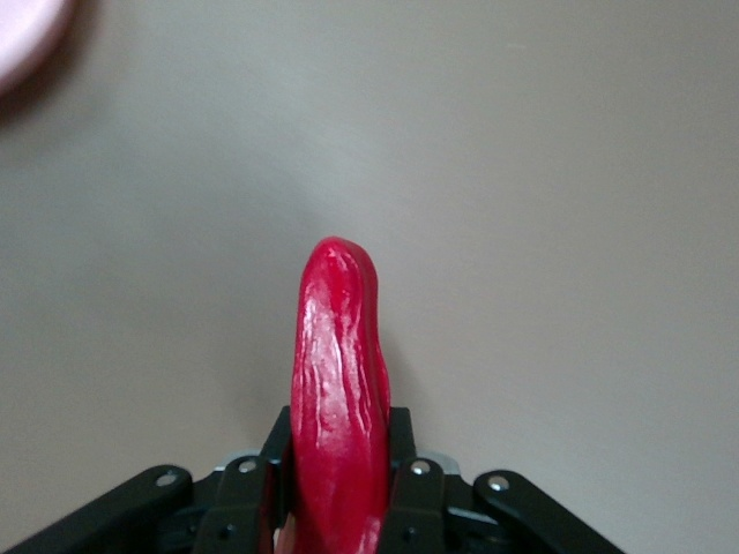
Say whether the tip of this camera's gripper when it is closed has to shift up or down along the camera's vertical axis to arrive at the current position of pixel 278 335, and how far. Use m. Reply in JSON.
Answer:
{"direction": "up", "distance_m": 0.031}

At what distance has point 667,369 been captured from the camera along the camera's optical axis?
0.242 metres

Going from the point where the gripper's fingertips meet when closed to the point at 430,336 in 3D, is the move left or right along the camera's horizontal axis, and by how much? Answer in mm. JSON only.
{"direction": "right", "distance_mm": 43}

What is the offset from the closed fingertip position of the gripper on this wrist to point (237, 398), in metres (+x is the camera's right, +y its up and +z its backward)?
(-0.067, -0.005, -0.091)

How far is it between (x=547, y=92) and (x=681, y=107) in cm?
7.9

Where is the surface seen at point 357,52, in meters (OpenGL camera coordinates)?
(-0.010, 0.148, -0.286)

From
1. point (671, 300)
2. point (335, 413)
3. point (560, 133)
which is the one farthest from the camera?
point (560, 133)

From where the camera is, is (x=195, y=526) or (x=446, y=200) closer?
(x=195, y=526)

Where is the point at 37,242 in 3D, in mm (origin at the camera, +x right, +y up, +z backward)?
(-212, 25, -280)

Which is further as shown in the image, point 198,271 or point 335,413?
point 198,271

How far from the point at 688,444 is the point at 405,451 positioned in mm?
194

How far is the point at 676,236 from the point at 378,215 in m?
0.171

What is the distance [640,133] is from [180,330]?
0.297 metres

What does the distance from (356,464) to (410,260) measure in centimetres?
15.5

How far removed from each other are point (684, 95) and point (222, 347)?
31.3 centimetres

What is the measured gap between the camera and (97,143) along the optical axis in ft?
0.946

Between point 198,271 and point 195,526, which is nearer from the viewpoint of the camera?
point 195,526

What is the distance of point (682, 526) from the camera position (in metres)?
0.229

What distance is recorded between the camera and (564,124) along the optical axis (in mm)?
269

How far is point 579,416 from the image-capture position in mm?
241

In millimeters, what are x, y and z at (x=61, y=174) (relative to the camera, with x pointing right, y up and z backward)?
(-201, 69, -286)

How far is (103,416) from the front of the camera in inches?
10.19

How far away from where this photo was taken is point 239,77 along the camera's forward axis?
289 mm

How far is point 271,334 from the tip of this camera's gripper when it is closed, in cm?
11.2

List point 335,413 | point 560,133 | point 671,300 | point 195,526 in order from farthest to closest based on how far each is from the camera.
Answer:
point 560,133, point 671,300, point 335,413, point 195,526

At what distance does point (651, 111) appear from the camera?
0.872 ft

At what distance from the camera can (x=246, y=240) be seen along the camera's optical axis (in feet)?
0.887
